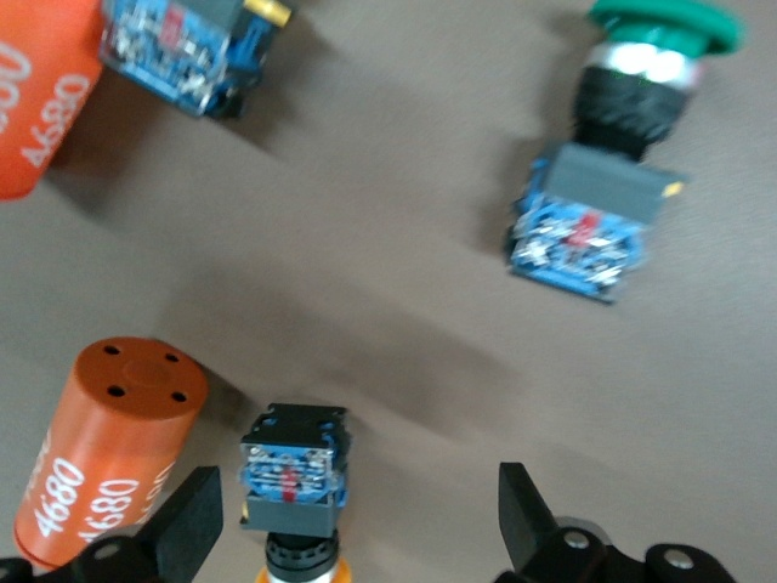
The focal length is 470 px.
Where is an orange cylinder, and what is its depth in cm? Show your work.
Pixel: (134, 395)
Opposite edges: (49, 429), (161, 484)
Span in the image = sqrt((161 - 49)^2 + (484 - 429)^2) = 125 px
True span: about 4.3 cm
Depth = focal length * true span / span in the image = 470 * 4.3 / 125 = 16.2 cm
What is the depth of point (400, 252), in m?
0.167
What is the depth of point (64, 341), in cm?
19.4
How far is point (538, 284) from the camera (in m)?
0.165
